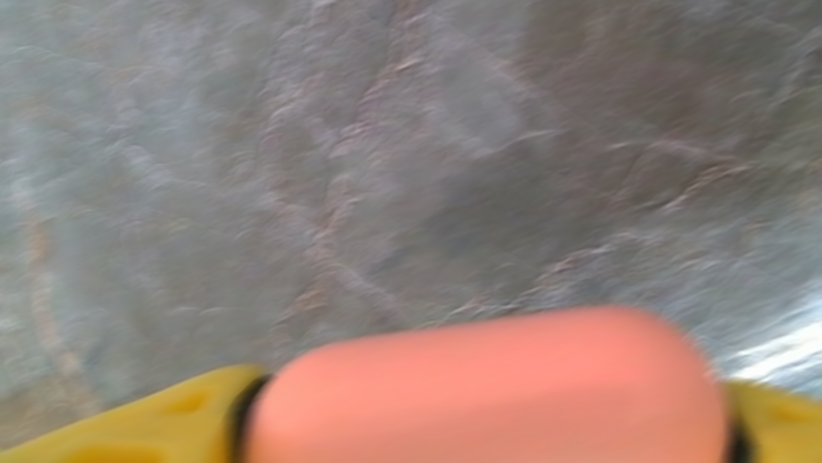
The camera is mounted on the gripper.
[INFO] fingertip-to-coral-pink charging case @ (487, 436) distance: 2 centimetres.
